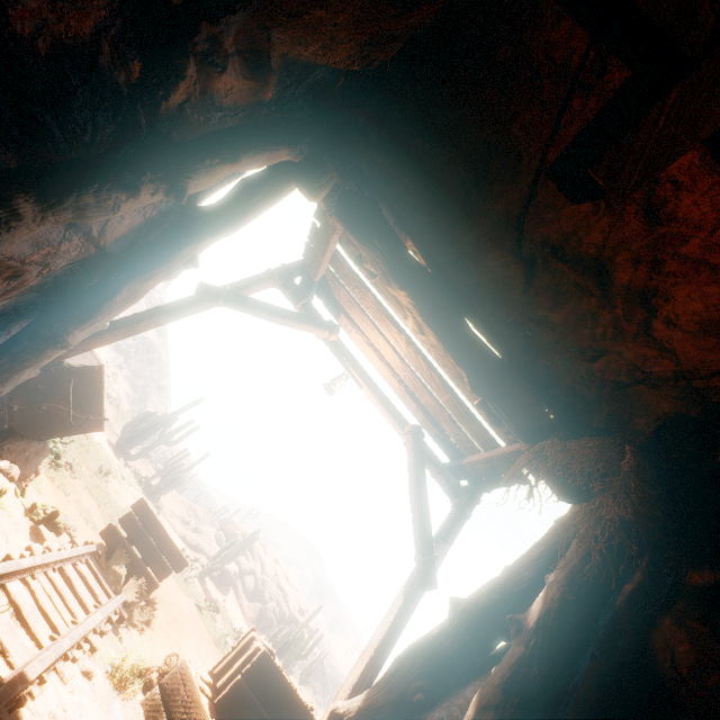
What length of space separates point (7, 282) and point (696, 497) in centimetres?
569

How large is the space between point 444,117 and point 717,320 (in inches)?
93.1

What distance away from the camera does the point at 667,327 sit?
98.2 inches

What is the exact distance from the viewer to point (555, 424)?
3510 millimetres

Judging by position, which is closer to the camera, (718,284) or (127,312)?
(718,284)

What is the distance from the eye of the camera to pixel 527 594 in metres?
3.26

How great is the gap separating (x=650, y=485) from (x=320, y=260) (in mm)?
4454

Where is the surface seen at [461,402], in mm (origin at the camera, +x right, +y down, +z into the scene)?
(1371, 568, 4848)

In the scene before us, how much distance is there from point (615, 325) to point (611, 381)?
0.50 meters

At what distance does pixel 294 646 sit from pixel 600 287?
21.2m

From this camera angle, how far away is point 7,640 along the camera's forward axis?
7.80 feet

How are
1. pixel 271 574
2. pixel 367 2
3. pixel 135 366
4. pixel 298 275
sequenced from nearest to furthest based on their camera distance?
pixel 367 2, pixel 298 275, pixel 271 574, pixel 135 366

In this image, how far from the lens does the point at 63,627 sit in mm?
3051

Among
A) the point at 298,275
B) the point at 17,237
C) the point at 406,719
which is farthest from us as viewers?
the point at 298,275

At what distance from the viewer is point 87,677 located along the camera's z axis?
2943 millimetres

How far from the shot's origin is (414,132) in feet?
9.96

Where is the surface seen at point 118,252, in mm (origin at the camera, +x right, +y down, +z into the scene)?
(-2419, -1077, 3609)

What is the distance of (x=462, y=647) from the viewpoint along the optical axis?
3174 millimetres

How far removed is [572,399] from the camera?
3.28 metres

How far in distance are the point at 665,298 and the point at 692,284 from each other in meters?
0.16

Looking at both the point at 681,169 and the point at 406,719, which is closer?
the point at 681,169

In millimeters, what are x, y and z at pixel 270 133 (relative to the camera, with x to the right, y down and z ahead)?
(-832, -2109, 3350)

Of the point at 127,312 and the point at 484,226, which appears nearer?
the point at 484,226
